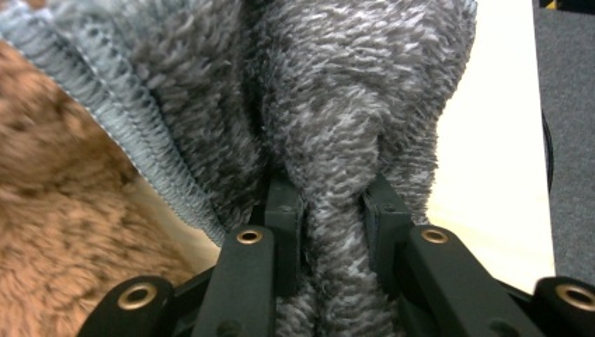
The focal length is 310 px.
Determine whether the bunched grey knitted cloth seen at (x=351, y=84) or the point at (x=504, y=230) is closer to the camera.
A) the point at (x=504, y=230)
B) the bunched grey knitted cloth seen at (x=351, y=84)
B
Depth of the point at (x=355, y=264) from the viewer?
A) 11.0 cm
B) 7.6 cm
B
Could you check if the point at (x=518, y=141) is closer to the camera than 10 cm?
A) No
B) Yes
A
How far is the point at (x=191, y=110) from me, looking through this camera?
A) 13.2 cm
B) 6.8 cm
B
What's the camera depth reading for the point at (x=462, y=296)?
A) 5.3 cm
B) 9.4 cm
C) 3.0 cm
A
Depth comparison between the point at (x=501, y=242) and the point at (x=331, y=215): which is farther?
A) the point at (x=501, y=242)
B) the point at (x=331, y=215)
A
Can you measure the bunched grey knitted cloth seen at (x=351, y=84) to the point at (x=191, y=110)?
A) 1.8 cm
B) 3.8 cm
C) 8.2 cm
B
